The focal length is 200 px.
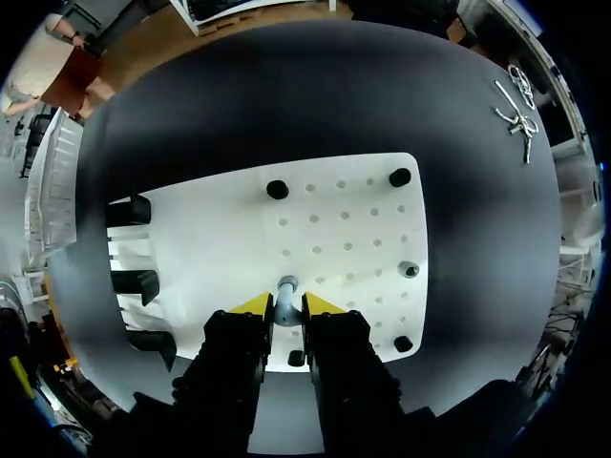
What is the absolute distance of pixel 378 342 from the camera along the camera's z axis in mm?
121

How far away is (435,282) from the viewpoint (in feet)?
0.407

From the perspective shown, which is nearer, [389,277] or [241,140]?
[389,277]

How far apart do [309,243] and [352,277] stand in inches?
1.42

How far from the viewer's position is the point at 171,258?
0.140 meters

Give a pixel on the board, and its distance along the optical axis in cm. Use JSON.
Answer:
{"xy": [335, 223], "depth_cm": 12.7}

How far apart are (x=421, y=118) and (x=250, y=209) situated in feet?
0.511

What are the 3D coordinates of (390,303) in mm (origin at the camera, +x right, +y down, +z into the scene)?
(67, 57, 121)

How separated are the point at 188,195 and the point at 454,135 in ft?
0.753

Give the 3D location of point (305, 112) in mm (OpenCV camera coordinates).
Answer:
(9, -84, 138)

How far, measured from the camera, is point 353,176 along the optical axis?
0.126m

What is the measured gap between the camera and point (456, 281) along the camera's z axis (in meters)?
0.122

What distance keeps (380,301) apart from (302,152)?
11.8 cm

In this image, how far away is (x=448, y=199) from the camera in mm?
124

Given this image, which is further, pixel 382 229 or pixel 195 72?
pixel 195 72

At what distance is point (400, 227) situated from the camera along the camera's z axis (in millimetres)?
122

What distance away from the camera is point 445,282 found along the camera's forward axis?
0.404ft

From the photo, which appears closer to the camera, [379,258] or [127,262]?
[379,258]

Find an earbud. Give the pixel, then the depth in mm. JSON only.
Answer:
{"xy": [287, 285], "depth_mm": 111}
